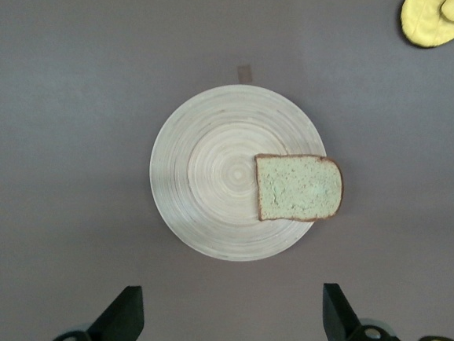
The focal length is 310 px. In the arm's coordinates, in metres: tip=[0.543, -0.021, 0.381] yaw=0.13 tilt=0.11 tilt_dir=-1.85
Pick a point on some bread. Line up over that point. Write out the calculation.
Bread: at (299, 185)
Spot straight below the gripper: (256, 172)
Gap right in the image ≈ 0.070 m
Gap up in the image ≈ -0.019 m
Image right, in the arm's axes = (cos(yaw), sin(yaw)) = (cos(0.13), sin(0.13)) = (0.992, 0.130)
Image up, in the arm's axes = (-sin(yaw), cos(yaw)) = (-0.130, 0.992)
Move = gap right × image right + gap up × image up = 0.070 × (0.992, 0.130) + (-0.019) × (-0.130, 0.992) = (0.072, -0.010) m
Target = tip + move = (0.543, -0.021) + (0.072, -0.010) = (0.615, -0.031) m
Distance to move = √(0.072² + (-0.010)²) = 0.073 m
Already lined up (within 0.02 m)? 0.073 ≥ 0.02, so no
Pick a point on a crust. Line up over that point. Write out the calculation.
Crust: at (259, 155)
Spot straight below the gripper: (256, 172)
Gap right in the image ≈ 0.005 m
Gap up in the image ≈ 0.027 m
Image right, in the arm's axes = (cos(yaw), sin(yaw)) = (cos(0.13), sin(0.13)) = (0.992, 0.130)
Image up, in the arm's axes = (-sin(yaw), cos(yaw)) = (-0.130, 0.992)
Move = gap right × image right + gap up × image up = 0.005 × (0.992, 0.130) + 0.027 × (-0.130, 0.992) = (0.001, 0.027) m
Target = tip + move = (0.543, -0.021) + (0.001, 0.027) = (0.544, 0.006) m
Distance to move = √(0.001² + 0.027²) = 0.027 m
Already lined up (within 0.02 m)? 0.027 ≥ 0.02, so no
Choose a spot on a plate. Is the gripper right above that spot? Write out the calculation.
Plate: at (208, 142)
Spot straight below the gripper: (256, 172)
Gap right in the image ≈ -0.083 m
Gap up in the image ≈ 0.051 m
Image right, in the arm's axes = (cos(yaw), sin(yaw)) = (cos(0.13), sin(0.13)) = (0.992, 0.130)
Image up, in the arm's axes = (-sin(yaw), cos(yaw)) = (-0.130, 0.992)
Move = gap right × image right + gap up × image up = -0.083 × (0.992, 0.130) + 0.051 × (-0.130, 0.992) = (-0.089, 0.040) m
Target = tip + move = (0.543, -0.021) + (-0.089, 0.040) = (0.454, 0.019) m
Distance to move = √((-0.089)² + 0.040²) = 0.098 m
Lined up (within 0.02 m)? 0.098 ≥ 0.02, so no
